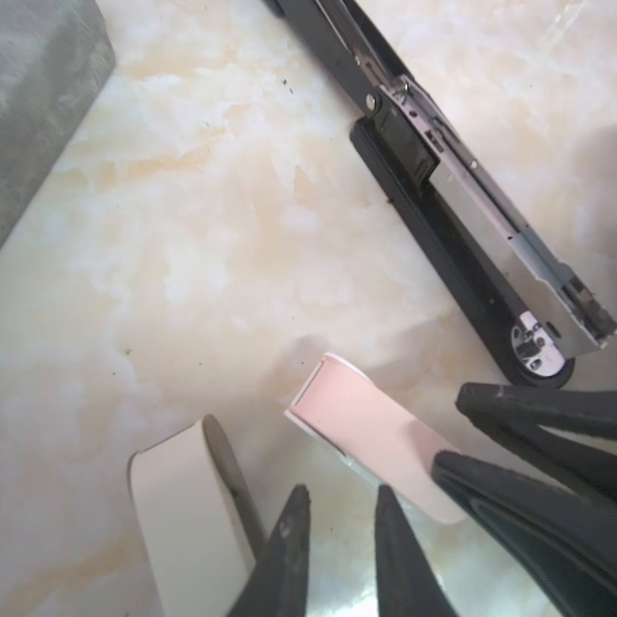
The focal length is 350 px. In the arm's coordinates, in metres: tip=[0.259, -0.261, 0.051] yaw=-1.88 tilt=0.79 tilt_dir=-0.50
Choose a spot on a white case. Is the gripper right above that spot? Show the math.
White case: pixel (184, 508)
Spot straight below the gripper: (316, 482)
Offset right in the image ≈ -0.041 m
Offset up in the image ≈ 0.000 m
Image right, in the arm's axes = (cos(yaw), sin(yaw)) = (cos(-1.88), sin(-1.88)) = (-0.304, -0.953)
Image up, in the arm's axes = (-sin(yaw), cos(yaw)) = (0.953, -0.304)
Move = offset right × image right + offset up × image up = -0.041 × (-0.304, -0.953) + 0.000 × (0.953, -0.304) = (0.012, 0.039) m
New position = tip + move = (0.259, -0.261) + (0.012, 0.039) = (0.271, -0.222) m
Distance to move = √(0.012² + 0.039²) = 0.041 m
Lined up (within 0.02 m)? 0.041 ≥ 0.02, so no
